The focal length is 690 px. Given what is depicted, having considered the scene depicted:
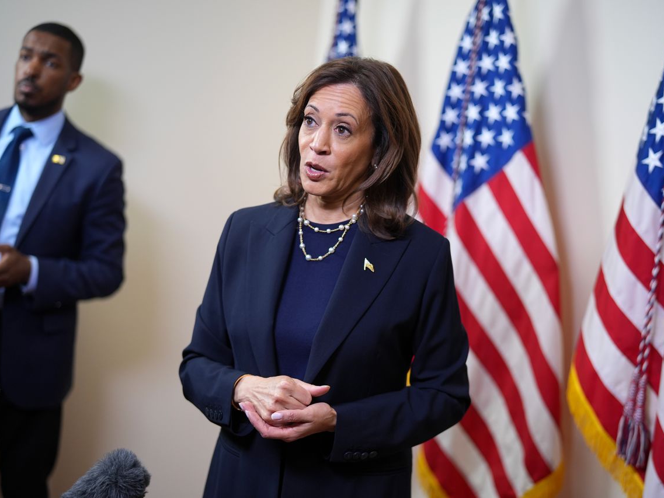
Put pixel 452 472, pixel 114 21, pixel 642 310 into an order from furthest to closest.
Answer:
pixel 114 21 > pixel 452 472 > pixel 642 310

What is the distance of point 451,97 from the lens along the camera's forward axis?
2599 mm

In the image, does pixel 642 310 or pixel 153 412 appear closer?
pixel 642 310

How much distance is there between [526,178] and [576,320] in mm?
527

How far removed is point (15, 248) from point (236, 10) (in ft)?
5.40

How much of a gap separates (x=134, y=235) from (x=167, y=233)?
158 mm

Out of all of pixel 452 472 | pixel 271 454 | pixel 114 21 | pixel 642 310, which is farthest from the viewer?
pixel 114 21

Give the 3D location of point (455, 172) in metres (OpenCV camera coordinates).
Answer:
(0.46, -0.29, 2.60)

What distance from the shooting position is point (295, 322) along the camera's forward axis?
1494 mm

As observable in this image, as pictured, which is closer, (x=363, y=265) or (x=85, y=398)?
(x=363, y=265)

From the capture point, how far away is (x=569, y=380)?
87.4 inches

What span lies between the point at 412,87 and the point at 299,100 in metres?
1.63

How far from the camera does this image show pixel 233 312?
154cm

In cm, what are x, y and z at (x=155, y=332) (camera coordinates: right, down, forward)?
(-86, 41, 336)

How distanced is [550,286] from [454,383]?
915 millimetres

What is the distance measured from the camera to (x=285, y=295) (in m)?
1.54

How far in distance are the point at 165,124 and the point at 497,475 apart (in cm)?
212

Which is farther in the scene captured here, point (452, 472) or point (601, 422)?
point (452, 472)

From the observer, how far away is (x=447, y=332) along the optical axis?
1528 millimetres

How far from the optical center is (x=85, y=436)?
3291 mm

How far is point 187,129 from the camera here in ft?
10.9

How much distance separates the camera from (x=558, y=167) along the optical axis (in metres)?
2.45

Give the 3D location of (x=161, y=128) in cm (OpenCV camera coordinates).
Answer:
(-81, -57, 326)
